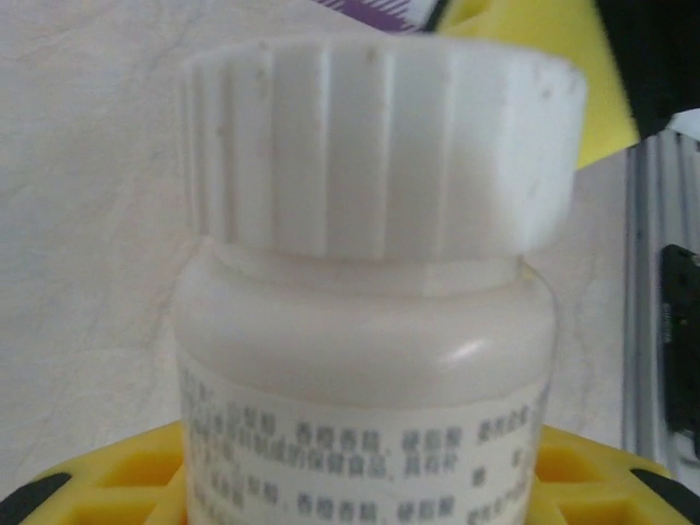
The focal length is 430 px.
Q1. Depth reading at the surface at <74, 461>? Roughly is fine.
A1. 6 cm.

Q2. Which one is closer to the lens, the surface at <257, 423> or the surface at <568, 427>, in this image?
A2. The surface at <257, 423>.

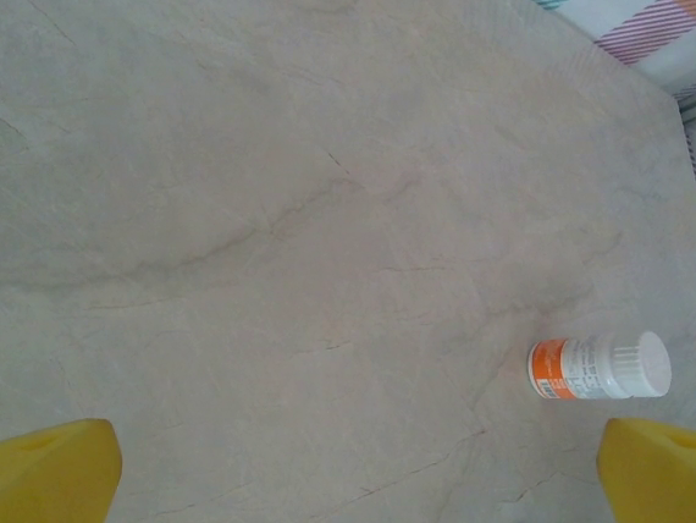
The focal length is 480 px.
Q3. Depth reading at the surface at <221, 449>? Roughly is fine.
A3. 22 cm.

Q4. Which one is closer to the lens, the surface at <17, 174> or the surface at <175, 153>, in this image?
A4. The surface at <17, 174>.

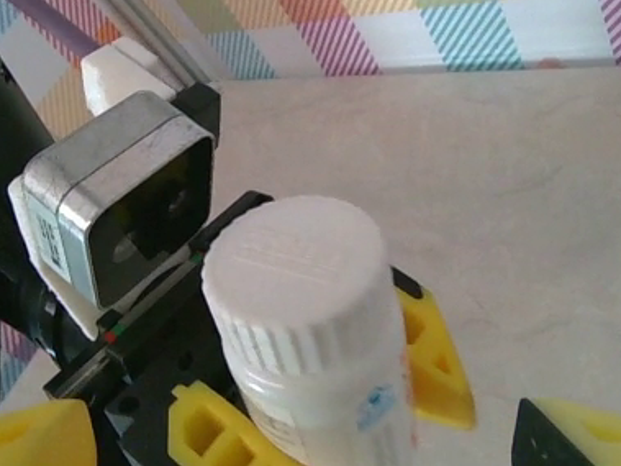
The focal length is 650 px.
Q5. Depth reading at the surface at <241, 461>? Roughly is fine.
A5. 16 cm.

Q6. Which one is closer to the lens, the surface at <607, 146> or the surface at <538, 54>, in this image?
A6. The surface at <607, 146>.

